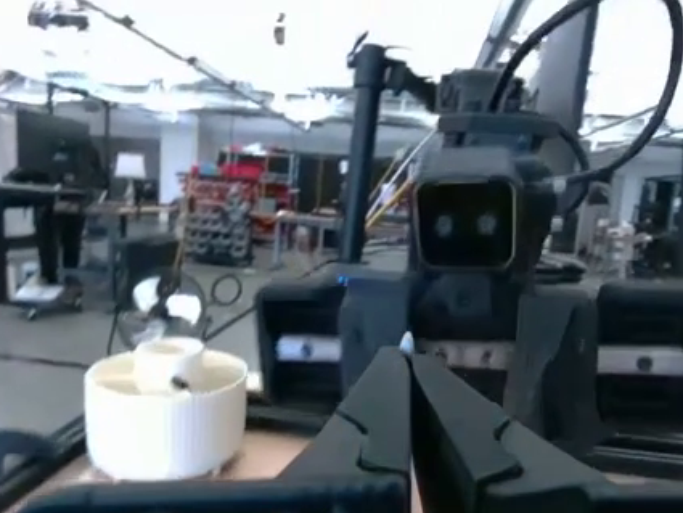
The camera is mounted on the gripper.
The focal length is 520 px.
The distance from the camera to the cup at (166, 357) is 47.1cm.
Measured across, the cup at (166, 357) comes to 6.0cm.
